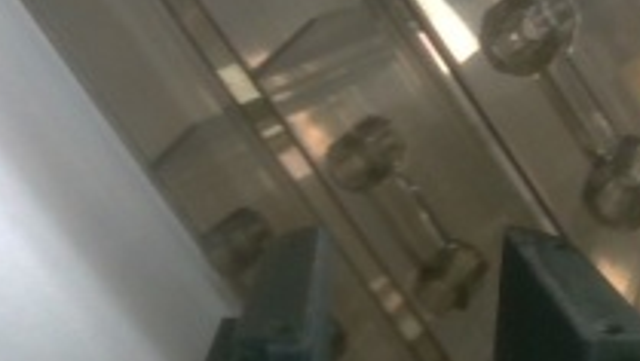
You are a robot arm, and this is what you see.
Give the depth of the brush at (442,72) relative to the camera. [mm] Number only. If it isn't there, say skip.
skip
Range to the drawer box at (350,56) in mm? Number only. If it isn't there, say skip.
110
What's the camera's distance to the point at (607,218) in mm? Number only.
92
What's the z-distance of the point at (93,200) from the camera in mm? Number only.
135
